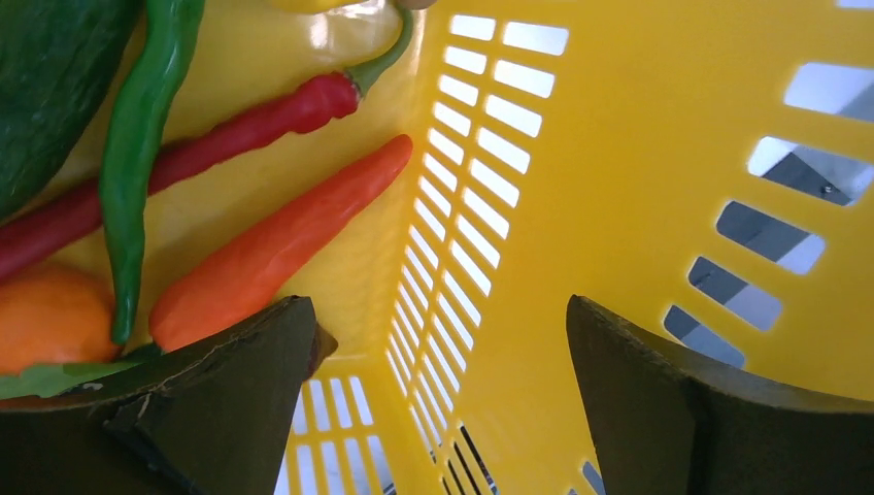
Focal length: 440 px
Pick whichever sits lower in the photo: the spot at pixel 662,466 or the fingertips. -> The spot at pixel 662,466.
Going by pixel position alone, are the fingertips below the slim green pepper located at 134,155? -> Yes.
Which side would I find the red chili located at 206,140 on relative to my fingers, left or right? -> Left.
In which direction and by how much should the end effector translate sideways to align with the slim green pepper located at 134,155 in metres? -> Left by 0.106 m.
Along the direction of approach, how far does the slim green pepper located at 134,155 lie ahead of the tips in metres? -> Around 0.045 m.
